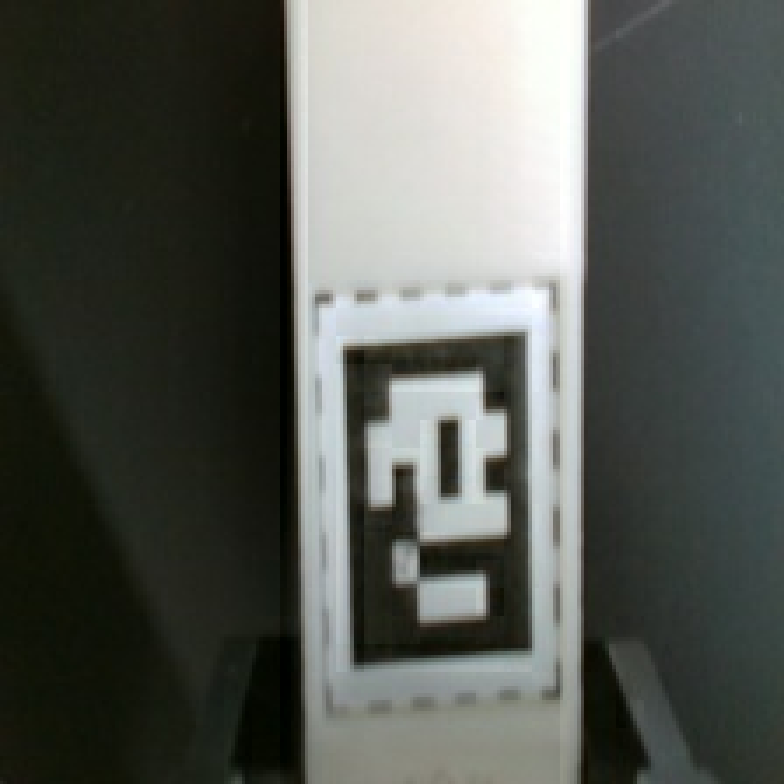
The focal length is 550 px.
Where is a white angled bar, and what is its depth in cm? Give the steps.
Location: (439, 145)
Edge pixels: (299, 392), (579, 392)
Size in the image = 579 - 299 = 280 px
Physical size: about 2.8 cm
Depth = focal length * physical size / size in the image = 550 * 2.8 / 280 = 5.5 cm
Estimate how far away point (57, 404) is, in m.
0.089
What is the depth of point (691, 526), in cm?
8.9
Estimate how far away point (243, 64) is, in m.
0.085
